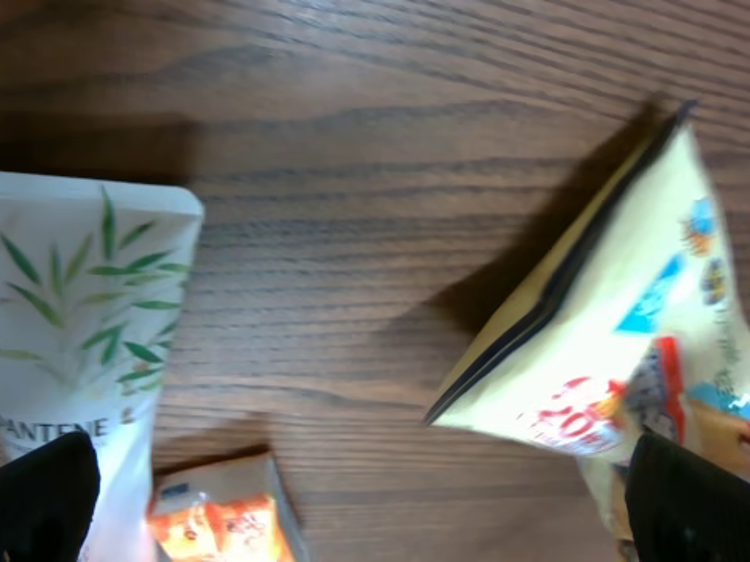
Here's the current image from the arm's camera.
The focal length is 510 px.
Prompt: Where is the white Pantene tube @ x=55, y=255 relative to my fingertips, in my own frame? No need to be exact.
Response: 8cm to the left, then 2cm up, then 5cm forward.

Prompt: Distance, please: fingertips to the small orange packet @ x=221, y=520. No need to be exact.
Response: About 13cm.

